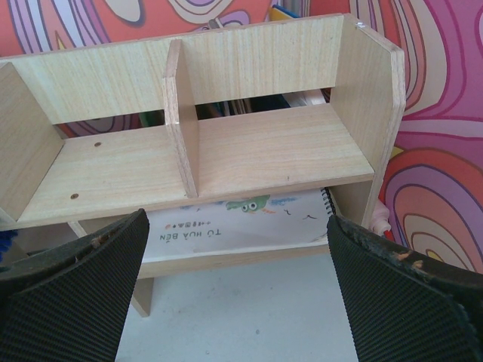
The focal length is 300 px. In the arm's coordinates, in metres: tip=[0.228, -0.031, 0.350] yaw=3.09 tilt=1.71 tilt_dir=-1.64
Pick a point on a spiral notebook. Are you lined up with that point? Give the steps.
Spiral notebook: at (262, 222)
Where the gripper would land if lowered straight down: (251, 307)
Offset right in the picture ≈ 0.009 m
Offset up in the picture ≈ 0.168 m
Picture right, in the arm's axes = (cos(yaw), sin(yaw)) = (cos(3.09), sin(3.09)) = (-0.999, 0.052)
Picture up, in the arm's axes = (-sin(yaw), cos(yaw)) = (-0.052, -0.999)
Move = offset right * picture right + offset up * picture up = 0.009 * (-0.999, 0.052) + 0.168 * (-0.052, -0.999) = (-0.018, -0.167) m
Goal = tip + move = (0.228, -0.031) + (-0.018, -0.167) = (0.210, -0.198) m
Length of the move = sqrt((-0.018)^2 + (-0.167)^2) = 0.168 m
Lined up (within 0.02 m)? 0.168 >= 0.02, so no
